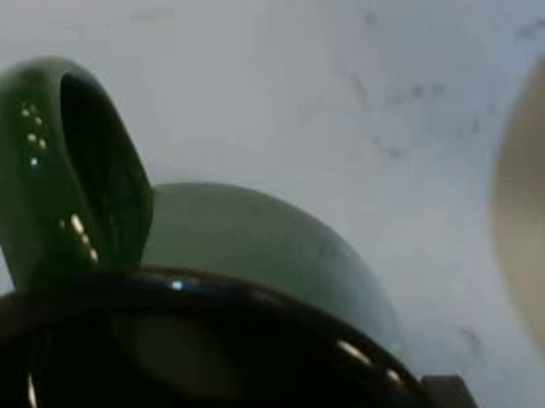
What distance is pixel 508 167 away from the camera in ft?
0.82

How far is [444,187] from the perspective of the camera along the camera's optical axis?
25.3 centimetres

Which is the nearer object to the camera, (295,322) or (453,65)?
(295,322)

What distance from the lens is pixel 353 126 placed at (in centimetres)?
25.9

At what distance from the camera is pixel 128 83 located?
0.27 meters

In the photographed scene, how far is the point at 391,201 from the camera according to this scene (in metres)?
0.26

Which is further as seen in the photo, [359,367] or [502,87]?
[502,87]

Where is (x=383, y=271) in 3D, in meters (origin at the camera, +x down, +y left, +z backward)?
(0.014, -0.023, -0.253)

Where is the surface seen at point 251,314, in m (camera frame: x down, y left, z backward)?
(0.013, 0.002, -0.141)

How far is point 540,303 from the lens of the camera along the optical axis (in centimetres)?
24.4

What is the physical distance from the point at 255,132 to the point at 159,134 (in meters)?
0.02

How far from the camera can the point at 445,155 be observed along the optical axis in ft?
0.83

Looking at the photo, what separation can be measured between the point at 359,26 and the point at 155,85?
48 mm

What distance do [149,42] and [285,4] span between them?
0.107 ft

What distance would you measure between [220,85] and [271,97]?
0.041 ft

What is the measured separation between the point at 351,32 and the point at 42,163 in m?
0.12

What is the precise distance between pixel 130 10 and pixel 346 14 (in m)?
0.05

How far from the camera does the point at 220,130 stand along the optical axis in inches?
10.49

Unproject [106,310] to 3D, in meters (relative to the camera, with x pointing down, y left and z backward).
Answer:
(0.013, 0.020, -0.139)

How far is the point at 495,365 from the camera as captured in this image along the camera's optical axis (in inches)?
9.63
